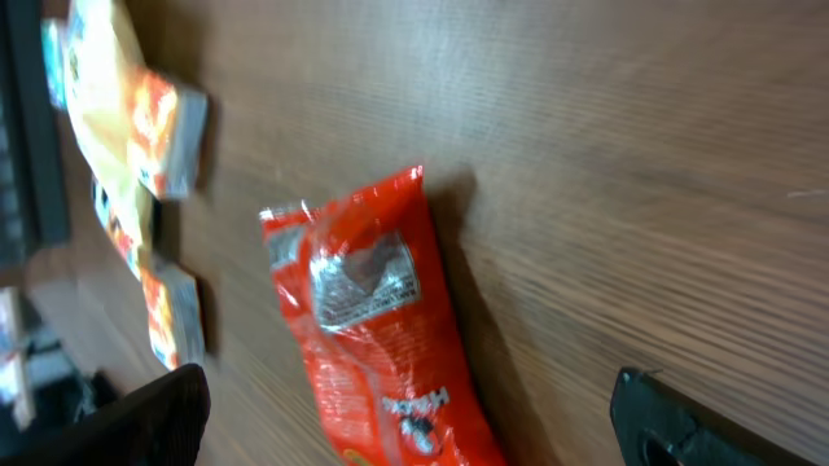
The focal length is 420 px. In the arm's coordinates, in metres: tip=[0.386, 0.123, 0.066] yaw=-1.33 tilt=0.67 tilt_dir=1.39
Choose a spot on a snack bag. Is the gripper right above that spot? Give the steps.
Snack bag: pixel (355, 259)
Spot straight below the gripper: (532, 297)
Error right in the image ≈ -0.057 m
Error up in the image ≈ 0.013 m
Image right, in the arm's axes = (cos(yaw), sin(yaw)) = (cos(-1.33), sin(-1.33)) = (0.238, -0.971)
Image up, in the arm's axes = (-sin(yaw), cos(yaw)) = (0.971, 0.238)
Move = error right · image right + error up · image up = -0.057 · (0.238, -0.971) + 0.013 · (0.971, 0.238) = (-0.001, 0.058) m
Goal = tip + move = (0.386, 0.123) + (-0.001, 0.058) = (0.385, 0.181) m
Distance to move = √((-0.001)² + 0.058²) = 0.058 m
Lined up (within 0.02 m)? 0.058 ≥ 0.02, so no
